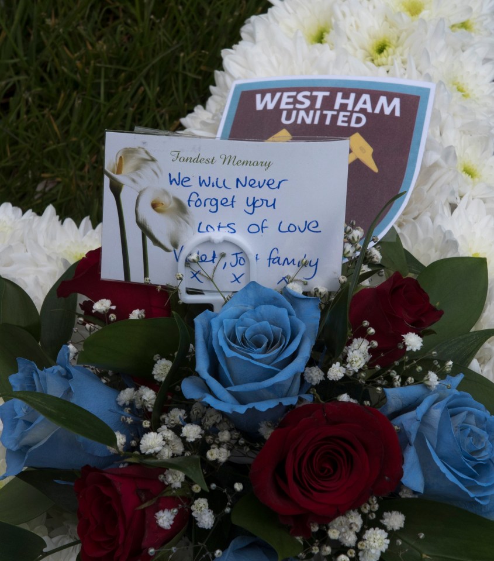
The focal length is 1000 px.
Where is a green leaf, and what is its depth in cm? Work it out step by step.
Position in the image: (172, 371)
Edge pixels: (154, 430), (185, 324)
Size in the image = √((185 - 154)² + (430 - 324)²) = 110 px
Actual size ≈ 4.3 cm
Depth = focal length · actual size / size in the image = 1000 · 4.3 / 110 = 39.1 cm
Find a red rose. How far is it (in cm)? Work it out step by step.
Position in the image: (326, 463)
Edge pixels: (256, 495), (395, 432)
Size in the image = √((395 - 256)² + (495 - 432)²) = 153 px
Actual size ≈ 5.7 cm
Depth = focal length · actual size / size in the image = 1000 · 5.7 / 153 = 37.3 cm
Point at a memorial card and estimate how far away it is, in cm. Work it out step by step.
Position in the image: (222, 212)
Edge pixels: (103, 210), (343, 214)
Size in the image = √((343 - 103)² + (214 - 210)²) = 240 px
Actual size ≈ 10.6 cm
Depth = focal length · actual size / size in the image = 1000 · 10.6 / 240 = 44.2 cm
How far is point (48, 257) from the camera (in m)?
0.532
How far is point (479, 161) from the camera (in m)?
0.571
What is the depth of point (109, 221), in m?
0.442
